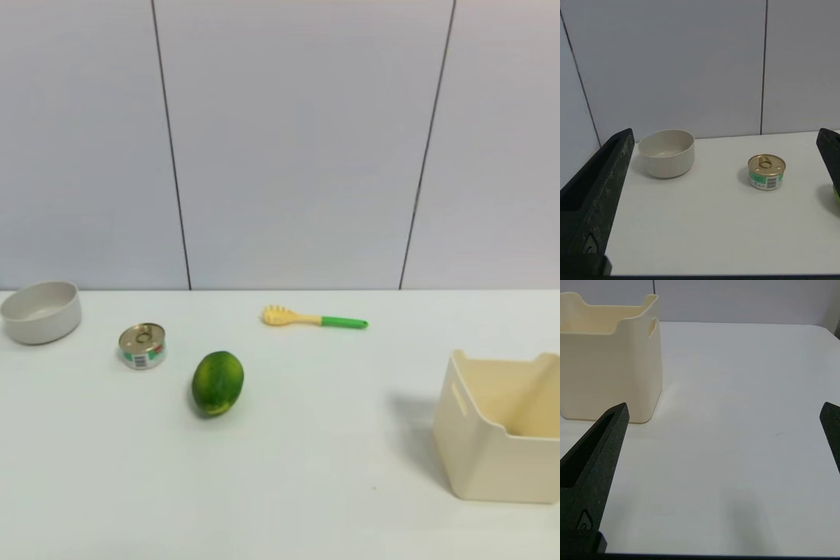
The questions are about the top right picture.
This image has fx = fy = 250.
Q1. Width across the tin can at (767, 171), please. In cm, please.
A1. About 6 cm.

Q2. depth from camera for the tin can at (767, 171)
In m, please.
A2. Estimated at 0.43 m.

